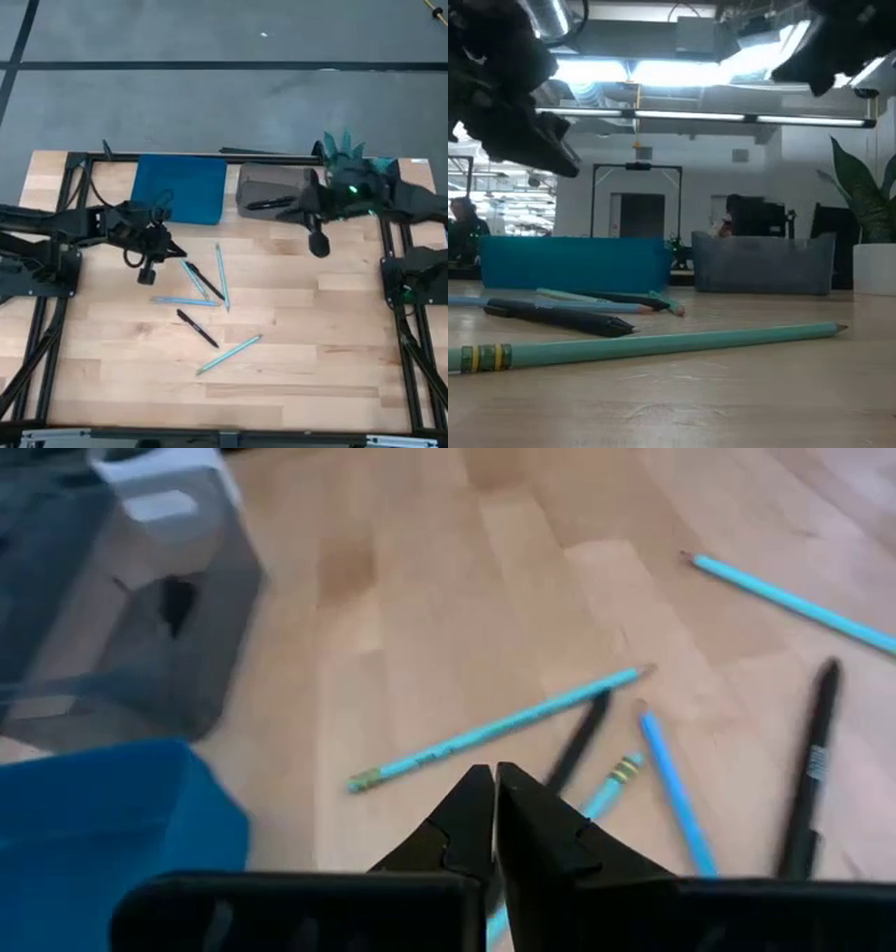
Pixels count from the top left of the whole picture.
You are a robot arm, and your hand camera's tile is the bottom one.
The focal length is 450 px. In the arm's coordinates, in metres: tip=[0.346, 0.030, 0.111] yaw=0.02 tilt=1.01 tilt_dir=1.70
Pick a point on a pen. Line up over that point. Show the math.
Pen: at (813, 771)
Going straight down, the gripper lands at: (521, 905)
Gap right in the image ≈ 0.141 m
Gap up in the image ≈ 0.052 m
Image right, in the arm's axes = (cos(yaw), sin(yaw)) = (cos(0.02), sin(0.02)) = (1.000, 0.020)
Image up, in the arm's axes = (-sin(yaw), cos(yaw)) = (-0.020, 1.000)
Move = gap right · image right + gap up · image up = 0.141 · (1.000, 0.020) + 0.052 · (-0.020, 1.000) = (0.140, 0.055) m
Target = tip + move = (0.346, 0.030) + (0.140, 0.055) = (0.486, 0.085) m
Distance to move = √(0.140² + 0.055²) = 0.150 m
Lined up before the move (within 0.02 m)? 0.150 ≥ 0.02, so no
